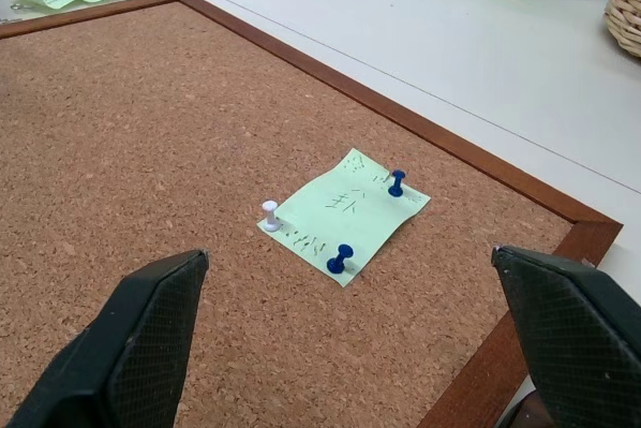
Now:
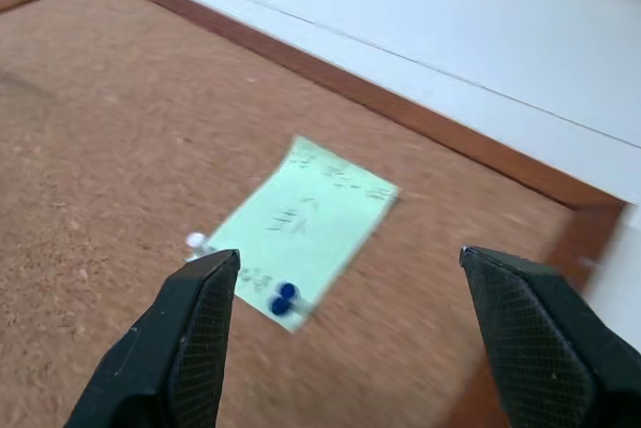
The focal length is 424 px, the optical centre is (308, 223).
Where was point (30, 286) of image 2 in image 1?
[125, 228]
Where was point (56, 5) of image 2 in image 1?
[139, 19]
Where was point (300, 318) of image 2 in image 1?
[351, 276]
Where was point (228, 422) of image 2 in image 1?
[292, 344]
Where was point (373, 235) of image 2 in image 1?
[411, 223]
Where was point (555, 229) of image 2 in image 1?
[560, 236]
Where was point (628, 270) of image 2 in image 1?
[618, 276]
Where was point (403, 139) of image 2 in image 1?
[435, 156]
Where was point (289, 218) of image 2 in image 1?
[343, 199]
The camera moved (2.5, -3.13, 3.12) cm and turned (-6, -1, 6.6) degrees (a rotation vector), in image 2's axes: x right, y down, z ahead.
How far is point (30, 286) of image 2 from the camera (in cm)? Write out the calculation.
In image 1: (125, 228)
Lens distortion: small
With the camera's turn undone = (125, 228) rotated by (6, 1, -6.6) degrees = (133, 204)
Parallax in x = 133 - 30 = 103 px
Pixels from centre = 133 - 308 = -175 px
Depth = (focal length * move right - pixels from centre * move ahead) / parallax = (424 * 2.5 - (-175) * 3.12) / 103 = (1060 - (-546)) / 103 = 1606 / 103 = 15.6 cm
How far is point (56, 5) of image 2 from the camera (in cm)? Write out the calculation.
In image 1: (139, 19)
Lens distortion: small
With the camera's turn undone = (139, 19) rotated by (6, 1, -6.6) degrees = (112, -15)
Parallax in x = 112 - 56 = 56 px
Pixels from centre = 112 - 308 = -196 px
Depth = (focal length * move right - pixels from centre * move ahead) / parallax = (424 * 2.5 - (-196) * 3.12) / 56 = (1060 - (-611.52)) / 56 = 1671.52 / 56 = 29.8 cm
